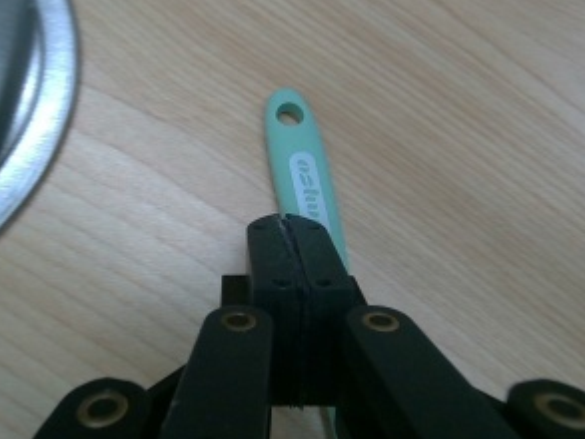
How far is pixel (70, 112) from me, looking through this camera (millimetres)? 114 mm.
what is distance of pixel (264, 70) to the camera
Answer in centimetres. 12.8 cm.
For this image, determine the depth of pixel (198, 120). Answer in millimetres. 120 mm.
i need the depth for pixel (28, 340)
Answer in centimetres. 9.8 cm.
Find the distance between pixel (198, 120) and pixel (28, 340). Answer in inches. 2.8 in.
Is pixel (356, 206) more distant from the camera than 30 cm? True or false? False.
